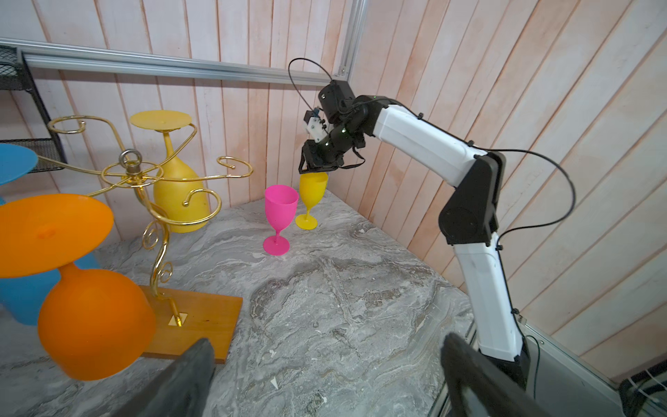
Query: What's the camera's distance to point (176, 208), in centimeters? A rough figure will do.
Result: Approximately 37 centimeters
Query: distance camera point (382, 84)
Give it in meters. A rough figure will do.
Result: Approximately 0.77 meters
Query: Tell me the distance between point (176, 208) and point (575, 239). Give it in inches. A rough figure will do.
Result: Approximately 33 inches
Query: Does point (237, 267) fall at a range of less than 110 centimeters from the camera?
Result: Yes
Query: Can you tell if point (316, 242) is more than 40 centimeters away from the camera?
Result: Yes
